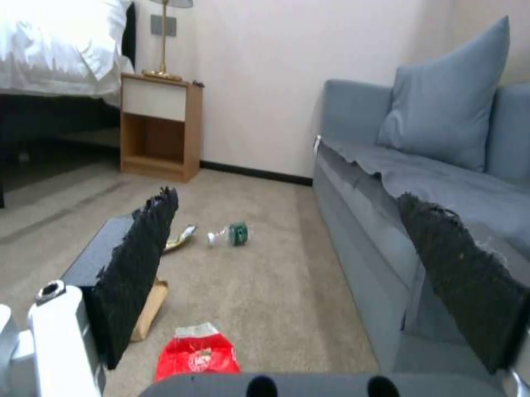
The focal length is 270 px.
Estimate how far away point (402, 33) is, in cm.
178.6
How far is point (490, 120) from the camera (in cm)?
116.4
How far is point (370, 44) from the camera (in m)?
1.811
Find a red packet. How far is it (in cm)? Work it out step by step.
Position in the image: (197, 353)
Opposite edges: (159, 354), (233, 346)
Span in the image = sqrt((233 - 159)**2 + (354 - 346)**2) = 74 px
Actual span ~ 14.4 cm
Distance from the camera = focal length * actual span / span in the image = 270 * 14.4 / 74 = 52.5 cm
